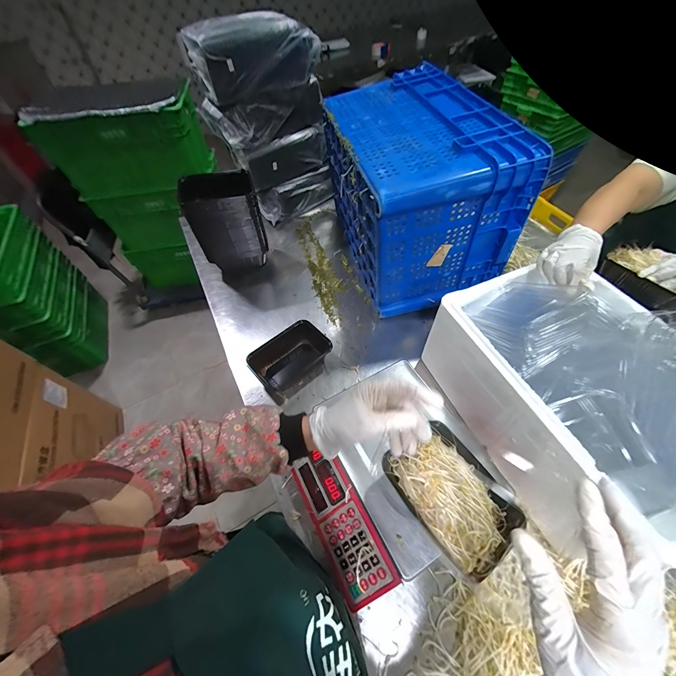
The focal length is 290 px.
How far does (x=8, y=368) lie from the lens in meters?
0.962

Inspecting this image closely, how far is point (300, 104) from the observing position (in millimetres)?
895

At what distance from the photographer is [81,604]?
0.174m

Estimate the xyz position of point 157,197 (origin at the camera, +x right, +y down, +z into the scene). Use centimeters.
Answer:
(-89.4, -69.5, 144.9)

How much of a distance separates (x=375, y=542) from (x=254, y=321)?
589mm

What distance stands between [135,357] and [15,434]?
0.940 meters

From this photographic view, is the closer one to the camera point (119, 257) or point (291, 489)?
point (291, 489)

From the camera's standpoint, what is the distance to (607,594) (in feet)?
0.622

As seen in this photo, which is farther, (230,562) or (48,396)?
(48,396)

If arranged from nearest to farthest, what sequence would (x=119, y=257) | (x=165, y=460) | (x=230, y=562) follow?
1. (x=230, y=562)
2. (x=165, y=460)
3. (x=119, y=257)

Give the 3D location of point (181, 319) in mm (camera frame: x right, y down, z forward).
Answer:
(-1032, -119, 1934)

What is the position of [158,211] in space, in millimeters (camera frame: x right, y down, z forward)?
(-906, -639, 1472)

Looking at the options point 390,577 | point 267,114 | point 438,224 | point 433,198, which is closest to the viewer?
point 390,577

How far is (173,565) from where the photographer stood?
0.228m

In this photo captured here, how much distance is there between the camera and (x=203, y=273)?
948 millimetres

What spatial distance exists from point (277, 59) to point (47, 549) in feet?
3.438

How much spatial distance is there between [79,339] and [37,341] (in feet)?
0.491

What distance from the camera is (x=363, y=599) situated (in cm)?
44.0

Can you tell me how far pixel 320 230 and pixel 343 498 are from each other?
2.981 ft

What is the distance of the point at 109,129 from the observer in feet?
3.848

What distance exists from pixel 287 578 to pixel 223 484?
120mm

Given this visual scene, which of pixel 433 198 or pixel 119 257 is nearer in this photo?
pixel 433 198

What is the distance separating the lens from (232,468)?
0.342 meters
